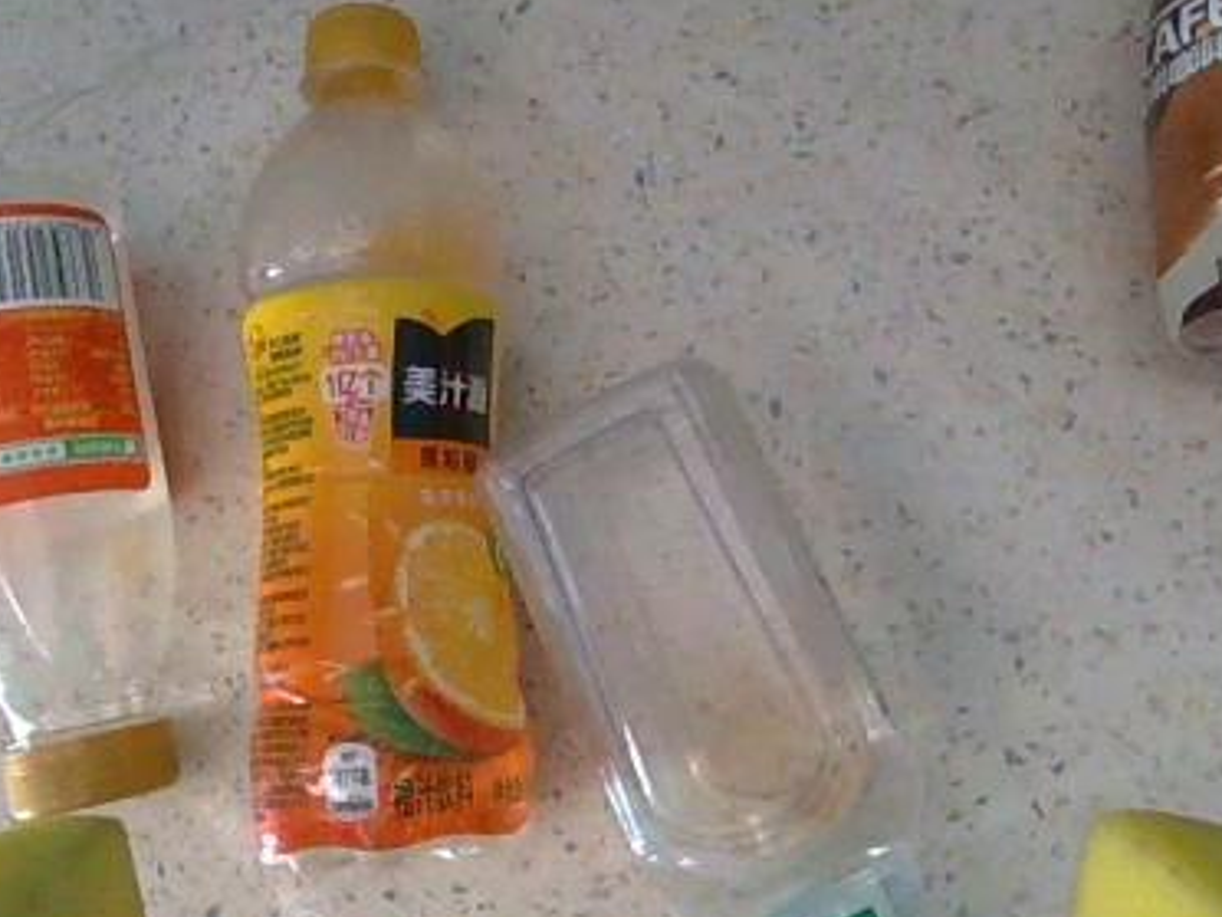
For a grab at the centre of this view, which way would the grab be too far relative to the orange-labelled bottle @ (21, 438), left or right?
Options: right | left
right
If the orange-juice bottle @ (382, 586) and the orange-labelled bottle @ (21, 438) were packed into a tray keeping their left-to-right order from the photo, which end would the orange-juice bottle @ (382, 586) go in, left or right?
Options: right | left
right
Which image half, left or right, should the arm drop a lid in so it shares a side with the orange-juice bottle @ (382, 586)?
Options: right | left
left
